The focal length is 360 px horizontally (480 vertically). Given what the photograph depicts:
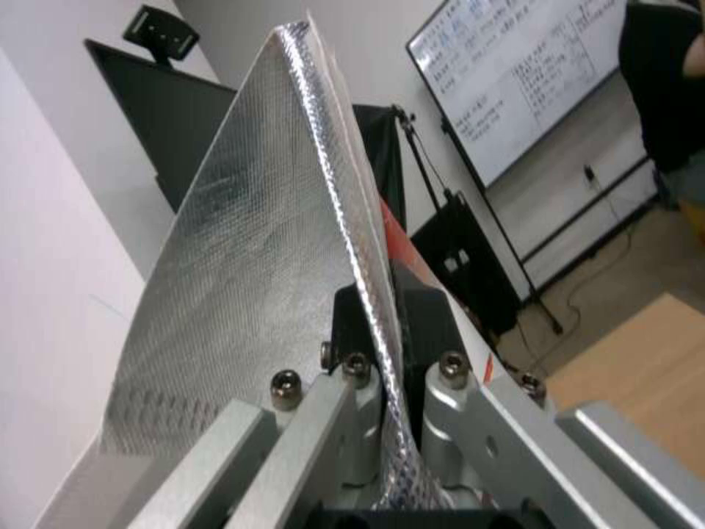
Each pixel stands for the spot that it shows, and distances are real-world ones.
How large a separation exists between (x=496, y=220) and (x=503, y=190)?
29.8 cm

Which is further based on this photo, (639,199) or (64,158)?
(639,199)

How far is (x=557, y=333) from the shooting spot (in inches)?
88.66

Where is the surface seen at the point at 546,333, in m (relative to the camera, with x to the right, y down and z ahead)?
(1.264, 0.331, 2.349)

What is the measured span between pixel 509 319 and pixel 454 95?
1323 millimetres

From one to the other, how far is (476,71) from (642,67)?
3.729ft

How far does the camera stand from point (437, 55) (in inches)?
90.41

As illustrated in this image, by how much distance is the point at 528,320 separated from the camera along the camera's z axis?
2614 millimetres

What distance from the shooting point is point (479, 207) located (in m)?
2.601

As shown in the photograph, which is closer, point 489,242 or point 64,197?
point 64,197

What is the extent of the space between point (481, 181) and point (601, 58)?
2.897 ft

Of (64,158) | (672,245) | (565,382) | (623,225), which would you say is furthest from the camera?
(623,225)

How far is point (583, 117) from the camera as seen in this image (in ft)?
8.075

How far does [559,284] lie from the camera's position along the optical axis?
2.677 meters

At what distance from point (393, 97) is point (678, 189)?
1.658 meters

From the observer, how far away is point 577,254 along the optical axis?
2.637 metres

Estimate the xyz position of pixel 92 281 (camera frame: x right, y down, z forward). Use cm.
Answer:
(-62.5, 2.6, 84.6)

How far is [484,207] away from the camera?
2600 millimetres

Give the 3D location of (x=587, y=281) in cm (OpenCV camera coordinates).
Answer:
(160.7, 7.6, 245.2)

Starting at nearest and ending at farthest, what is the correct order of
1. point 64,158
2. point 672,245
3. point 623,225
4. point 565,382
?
point 565,382 < point 64,158 < point 672,245 < point 623,225

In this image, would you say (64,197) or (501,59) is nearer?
(64,197)

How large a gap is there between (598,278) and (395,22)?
6.176ft

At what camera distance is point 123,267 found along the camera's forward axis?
834 millimetres
